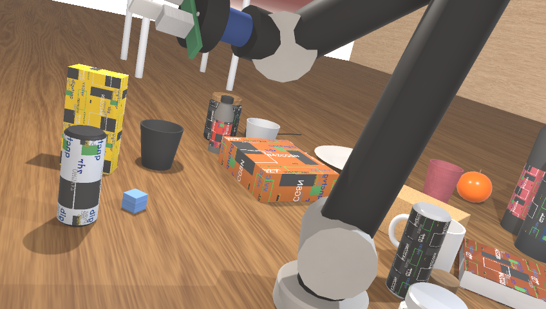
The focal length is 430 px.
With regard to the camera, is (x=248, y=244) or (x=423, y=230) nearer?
(x=423, y=230)

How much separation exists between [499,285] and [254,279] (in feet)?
1.247

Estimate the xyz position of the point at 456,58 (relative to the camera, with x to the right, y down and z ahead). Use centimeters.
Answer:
(17.8, -9.3, 42.2)

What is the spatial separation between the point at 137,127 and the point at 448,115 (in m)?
2.232

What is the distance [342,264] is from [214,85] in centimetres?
149.5

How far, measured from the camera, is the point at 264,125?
110.6 centimetres

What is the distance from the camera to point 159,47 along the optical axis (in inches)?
106.99

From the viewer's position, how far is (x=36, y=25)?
2398mm

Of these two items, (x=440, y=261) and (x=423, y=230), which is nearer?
(x=423, y=230)

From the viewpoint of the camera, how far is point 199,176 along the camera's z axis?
0.873 meters

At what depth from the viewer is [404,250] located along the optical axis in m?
0.602

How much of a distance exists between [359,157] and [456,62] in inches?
5.32

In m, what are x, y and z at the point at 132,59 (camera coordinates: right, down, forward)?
(-0.660, -0.448, 2.047)

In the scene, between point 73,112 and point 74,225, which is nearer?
point 74,225

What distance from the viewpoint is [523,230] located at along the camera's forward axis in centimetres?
88.4

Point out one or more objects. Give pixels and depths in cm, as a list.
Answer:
- bottle (221, 123): 100.7 cm
- cup (159, 143): 82.7 cm
- can (80, 175): 57.3 cm
- block (134, 201): 66.6 cm

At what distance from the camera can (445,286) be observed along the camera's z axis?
61.8 centimetres

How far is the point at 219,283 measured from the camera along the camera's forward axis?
0.553 m
